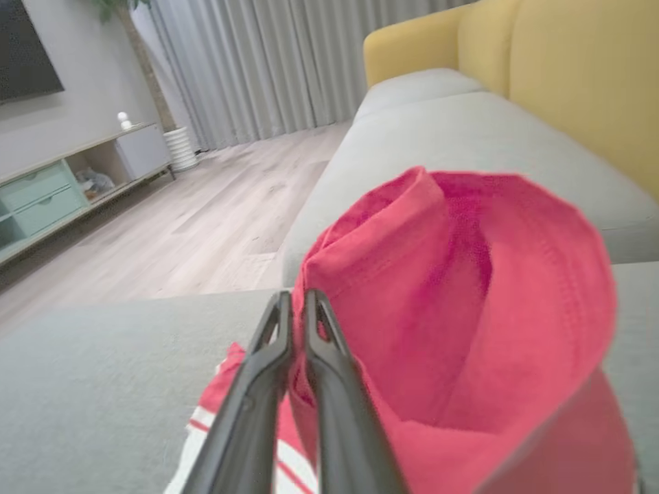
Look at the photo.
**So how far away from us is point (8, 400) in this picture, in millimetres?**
roughly 299 mm

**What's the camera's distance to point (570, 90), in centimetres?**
roughly 80.5 cm

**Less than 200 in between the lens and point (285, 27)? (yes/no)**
yes

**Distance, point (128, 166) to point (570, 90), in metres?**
roughly 2.550 m

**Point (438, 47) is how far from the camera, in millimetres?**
roughly 2308 mm

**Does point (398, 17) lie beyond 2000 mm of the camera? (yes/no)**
yes

